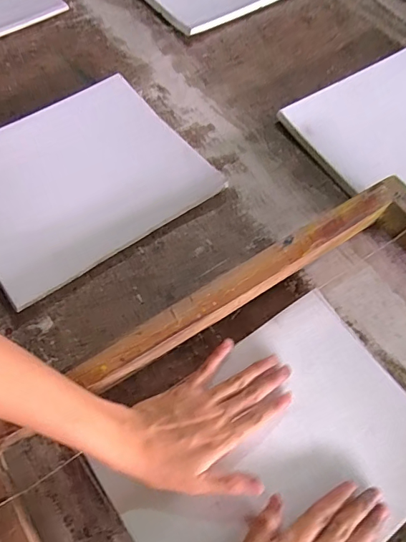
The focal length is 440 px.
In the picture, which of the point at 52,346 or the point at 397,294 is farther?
the point at 397,294

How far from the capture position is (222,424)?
36.9 centimetres

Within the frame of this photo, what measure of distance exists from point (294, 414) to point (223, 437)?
0.249ft

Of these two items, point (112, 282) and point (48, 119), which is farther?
point (48, 119)

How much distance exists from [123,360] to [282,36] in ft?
1.85

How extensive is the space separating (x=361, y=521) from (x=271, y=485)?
0.07 metres

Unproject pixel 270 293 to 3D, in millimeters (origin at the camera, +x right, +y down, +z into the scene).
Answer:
(68, 25, 471)

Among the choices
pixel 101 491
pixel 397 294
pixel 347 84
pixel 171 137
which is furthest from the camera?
pixel 347 84

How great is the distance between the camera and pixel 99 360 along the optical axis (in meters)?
0.36

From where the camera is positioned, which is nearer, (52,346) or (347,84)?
(52,346)

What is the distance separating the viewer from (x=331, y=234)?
46.1 cm

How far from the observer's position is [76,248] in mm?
459

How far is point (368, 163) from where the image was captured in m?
0.57

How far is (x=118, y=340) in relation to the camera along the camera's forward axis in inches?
14.82

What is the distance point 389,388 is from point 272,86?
16.57 inches

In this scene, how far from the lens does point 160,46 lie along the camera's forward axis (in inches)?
25.26

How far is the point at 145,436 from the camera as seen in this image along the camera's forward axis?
13.55 inches

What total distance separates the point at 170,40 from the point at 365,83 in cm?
27.8

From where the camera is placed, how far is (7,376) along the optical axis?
0.892ft

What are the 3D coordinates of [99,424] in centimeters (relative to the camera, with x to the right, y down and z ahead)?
(-7.8, 11.5, 31.8)

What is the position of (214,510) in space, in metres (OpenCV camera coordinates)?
(0.008, 0.196, 0.357)

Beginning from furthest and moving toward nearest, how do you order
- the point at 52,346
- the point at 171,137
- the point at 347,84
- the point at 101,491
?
the point at 347,84 > the point at 171,137 > the point at 52,346 > the point at 101,491

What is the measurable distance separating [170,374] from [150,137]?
0.29 meters
